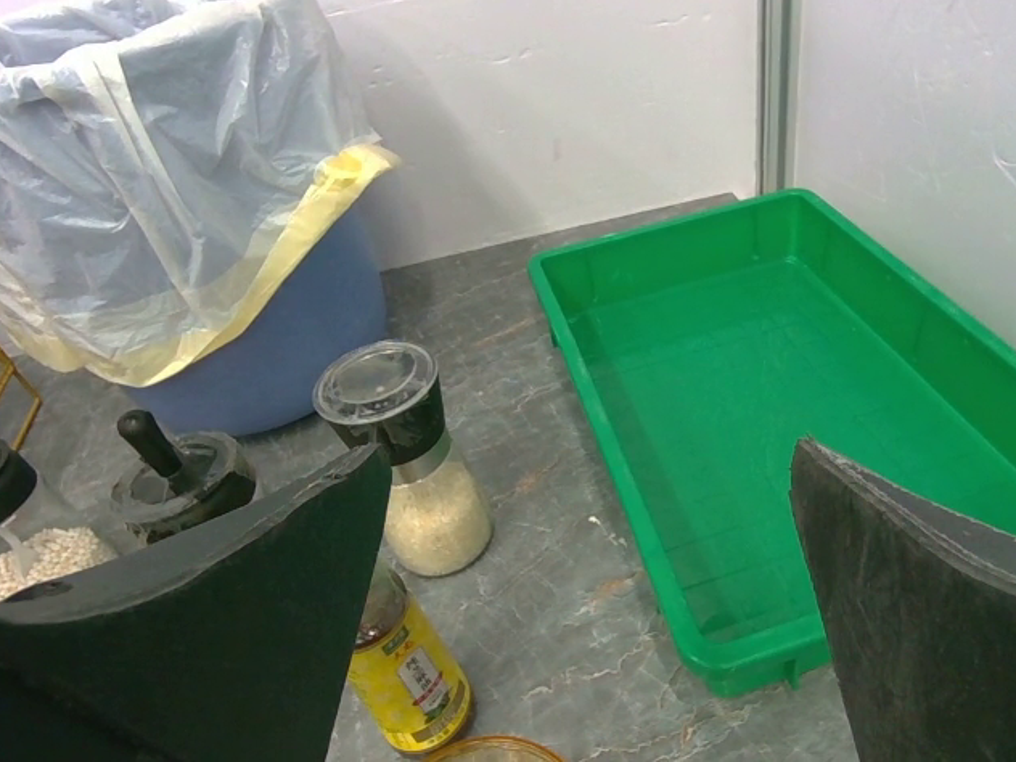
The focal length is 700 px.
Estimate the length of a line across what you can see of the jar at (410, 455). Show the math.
Real size ≈ 13.8 cm
Endpoints: (358, 350), (465, 565)
Size in the image = √((465 - 358)² + (565 - 350)²) = 240 px
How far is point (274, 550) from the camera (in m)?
0.097
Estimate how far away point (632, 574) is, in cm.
39.2
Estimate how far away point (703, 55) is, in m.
0.651
